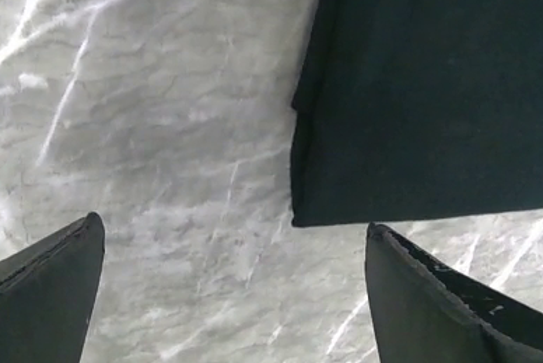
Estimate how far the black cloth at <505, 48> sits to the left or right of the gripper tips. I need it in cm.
11.5cm right
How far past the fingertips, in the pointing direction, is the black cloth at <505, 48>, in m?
0.113m
